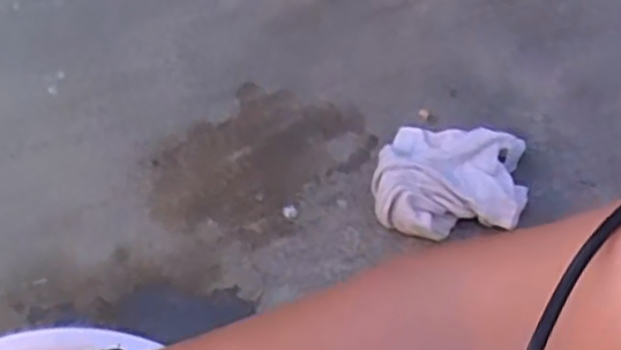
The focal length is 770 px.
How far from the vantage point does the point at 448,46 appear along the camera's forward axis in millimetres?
1160

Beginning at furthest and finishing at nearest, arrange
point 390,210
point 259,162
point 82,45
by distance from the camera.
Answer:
point 82,45
point 259,162
point 390,210

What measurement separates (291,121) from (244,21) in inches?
7.88

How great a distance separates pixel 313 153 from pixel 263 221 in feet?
0.400

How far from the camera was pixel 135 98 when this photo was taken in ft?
3.636

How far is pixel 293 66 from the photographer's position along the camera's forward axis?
1.137 m

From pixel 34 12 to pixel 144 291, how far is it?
505 millimetres

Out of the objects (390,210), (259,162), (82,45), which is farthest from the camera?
(82,45)

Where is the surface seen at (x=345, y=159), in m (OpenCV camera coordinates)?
(0.048, -0.020, 1.049)

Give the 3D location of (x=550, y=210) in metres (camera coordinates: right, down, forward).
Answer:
(0.311, 0.046, 1.001)

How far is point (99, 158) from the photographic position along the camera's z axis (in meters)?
1.059

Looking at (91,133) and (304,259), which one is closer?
(304,259)

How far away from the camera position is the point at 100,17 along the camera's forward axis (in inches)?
46.73

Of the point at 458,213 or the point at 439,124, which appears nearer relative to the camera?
the point at 458,213

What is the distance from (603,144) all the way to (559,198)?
0.371ft

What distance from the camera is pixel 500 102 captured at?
3.632ft

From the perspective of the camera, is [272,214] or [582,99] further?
[582,99]

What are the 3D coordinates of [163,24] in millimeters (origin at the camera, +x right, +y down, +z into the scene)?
(-220, -223, 1172)

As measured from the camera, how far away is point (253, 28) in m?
1.171

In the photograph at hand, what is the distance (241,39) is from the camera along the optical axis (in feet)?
3.781

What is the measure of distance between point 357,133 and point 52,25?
493mm

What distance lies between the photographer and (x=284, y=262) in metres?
0.964

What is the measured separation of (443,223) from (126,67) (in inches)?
20.27
